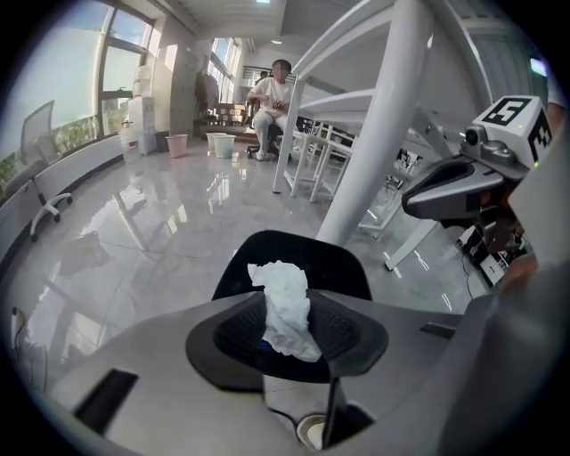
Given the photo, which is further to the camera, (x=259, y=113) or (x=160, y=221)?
(x=259, y=113)

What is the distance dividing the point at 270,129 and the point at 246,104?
252.9 centimetres

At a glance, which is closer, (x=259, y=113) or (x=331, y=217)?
(x=331, y=217)

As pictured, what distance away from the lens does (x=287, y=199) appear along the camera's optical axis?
2.968 ft

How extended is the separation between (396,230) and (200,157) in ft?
7.20

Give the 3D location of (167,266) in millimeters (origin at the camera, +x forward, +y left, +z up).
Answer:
(376, 419, -144)

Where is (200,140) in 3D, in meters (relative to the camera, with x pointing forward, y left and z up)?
(2.292, 1.815, 1.830)

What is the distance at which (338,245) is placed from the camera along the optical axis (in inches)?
11.09

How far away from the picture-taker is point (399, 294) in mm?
492

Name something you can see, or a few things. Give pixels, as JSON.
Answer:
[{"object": "crumpled tissue", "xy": [287, 308]}, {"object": "black bin", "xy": [333, 261]}]

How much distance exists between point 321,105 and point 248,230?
609 millimetres

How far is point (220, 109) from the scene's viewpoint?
265.3 centimetres

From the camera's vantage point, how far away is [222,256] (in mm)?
471

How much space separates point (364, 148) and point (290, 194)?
800 mm

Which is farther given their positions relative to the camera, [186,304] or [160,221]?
[160,221]

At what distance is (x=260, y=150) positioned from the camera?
4.972ft

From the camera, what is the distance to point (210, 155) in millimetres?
1457

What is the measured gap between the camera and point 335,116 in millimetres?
452
